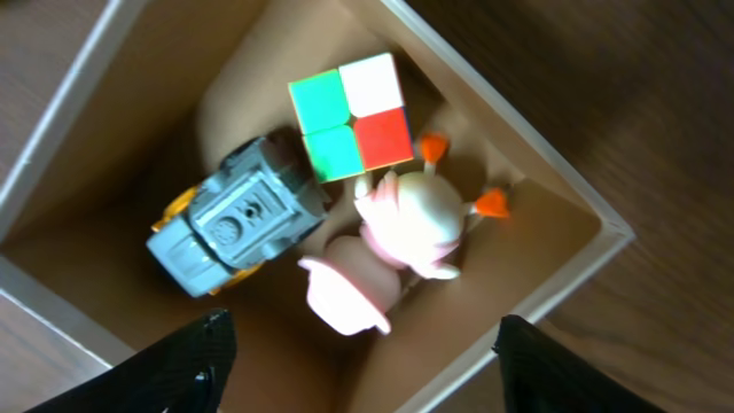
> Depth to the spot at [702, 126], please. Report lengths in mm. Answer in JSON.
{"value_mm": 216}
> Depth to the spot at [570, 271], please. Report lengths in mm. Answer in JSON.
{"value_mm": 141}
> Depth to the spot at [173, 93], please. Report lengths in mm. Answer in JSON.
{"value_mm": 191}
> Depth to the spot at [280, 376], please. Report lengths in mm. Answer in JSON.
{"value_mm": 226}
